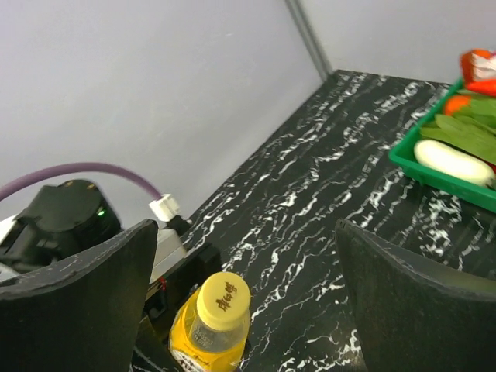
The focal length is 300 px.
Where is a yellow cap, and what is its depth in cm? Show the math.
Location: (225, 297)
Edges: (210, 327), (236, 274)
Size in the image = √((236 − 210)² + (327 − 274)²) = 59 px
Physical size ≈ 3.4 cm
Depth = focal length × physical size / size in the image = 300 × 3.4 / 59 = 17.3 cm
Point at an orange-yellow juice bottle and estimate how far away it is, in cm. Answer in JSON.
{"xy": [209, 332], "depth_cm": 18.5}
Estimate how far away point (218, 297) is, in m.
0.17
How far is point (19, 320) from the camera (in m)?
0.06
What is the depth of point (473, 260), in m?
0.43
